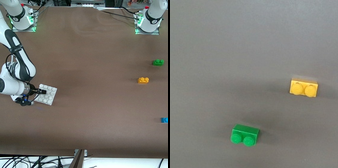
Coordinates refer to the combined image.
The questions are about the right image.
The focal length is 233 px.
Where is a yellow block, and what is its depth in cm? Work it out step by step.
Position in the image: (303, 88)
Edges: (291, 85), (316, 89)
Size in the image = sqrt((316 - 291)**2 + (89 - 85)**2) = 25 px
True size ~ 6.0 cm
Distance from the camera = focal length * true size / size in the image = 233 * 6.0 / 25 = 55.9 cm
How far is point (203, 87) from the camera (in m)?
0.595
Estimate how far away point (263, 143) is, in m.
0.633
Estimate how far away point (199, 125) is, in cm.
62.6
